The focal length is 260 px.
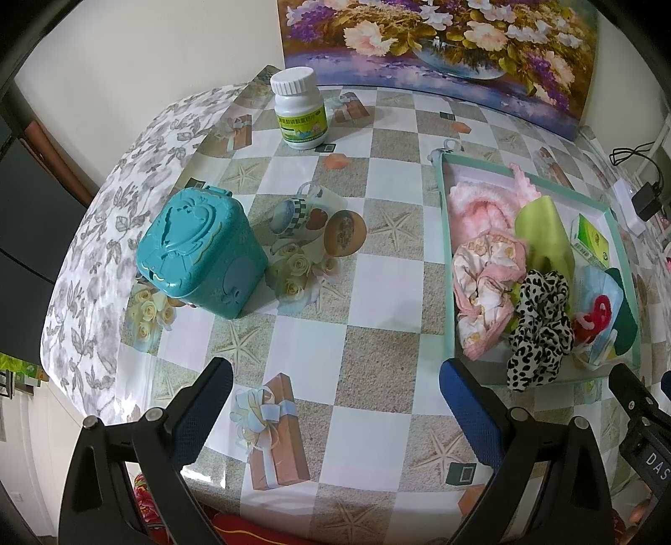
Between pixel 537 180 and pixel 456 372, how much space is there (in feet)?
0.933

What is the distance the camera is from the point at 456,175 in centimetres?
24.9

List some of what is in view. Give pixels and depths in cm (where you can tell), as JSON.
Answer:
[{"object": "white pill bottle", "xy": [298, 111], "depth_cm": 23.2}, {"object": "leopard scrunchie", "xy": [539, 323], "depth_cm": 14.6}, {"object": "tray", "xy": [445, 269]}, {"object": "teal lidded box", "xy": [201, 256], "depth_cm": 14.5}]

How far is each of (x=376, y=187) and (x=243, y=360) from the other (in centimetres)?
21.6

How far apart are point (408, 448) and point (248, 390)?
13.7 cm

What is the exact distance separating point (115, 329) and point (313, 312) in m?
0.252

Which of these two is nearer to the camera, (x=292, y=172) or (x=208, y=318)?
(x=208, y=318)

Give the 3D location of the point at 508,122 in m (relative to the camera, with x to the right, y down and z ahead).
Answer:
(0.298, -0.282, 0.294)

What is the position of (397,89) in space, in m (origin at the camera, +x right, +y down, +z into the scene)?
(0.110, -0.343, 0.337)

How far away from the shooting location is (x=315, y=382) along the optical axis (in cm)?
19.3

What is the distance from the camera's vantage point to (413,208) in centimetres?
24.4

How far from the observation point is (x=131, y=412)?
18.9 centimetres

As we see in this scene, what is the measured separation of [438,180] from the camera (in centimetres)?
22.9

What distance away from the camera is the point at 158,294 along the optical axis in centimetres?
23.1

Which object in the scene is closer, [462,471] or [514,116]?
[462,471]

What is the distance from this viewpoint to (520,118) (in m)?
0.305

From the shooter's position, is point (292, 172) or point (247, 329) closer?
point (247, 329)

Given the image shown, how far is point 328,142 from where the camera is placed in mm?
293
